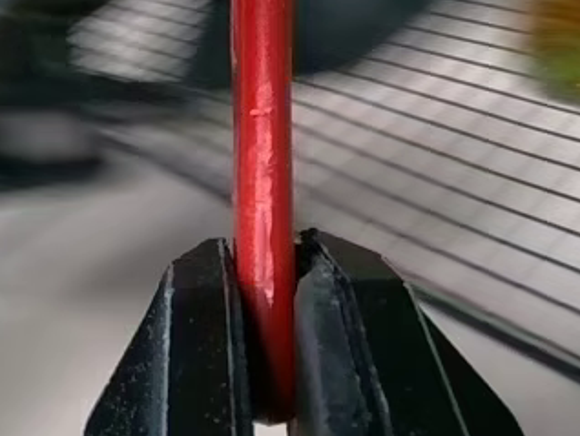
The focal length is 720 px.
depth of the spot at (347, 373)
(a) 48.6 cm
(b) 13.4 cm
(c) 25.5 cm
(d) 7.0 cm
(d)
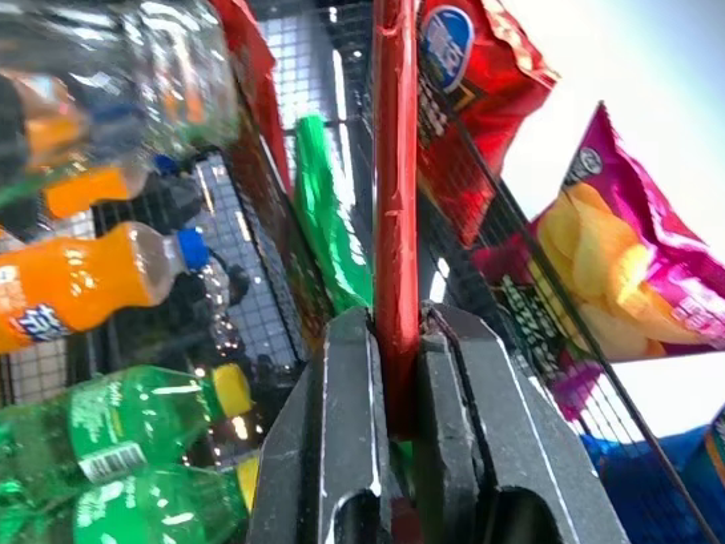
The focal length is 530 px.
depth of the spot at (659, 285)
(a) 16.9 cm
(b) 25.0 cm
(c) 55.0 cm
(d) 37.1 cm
(b)
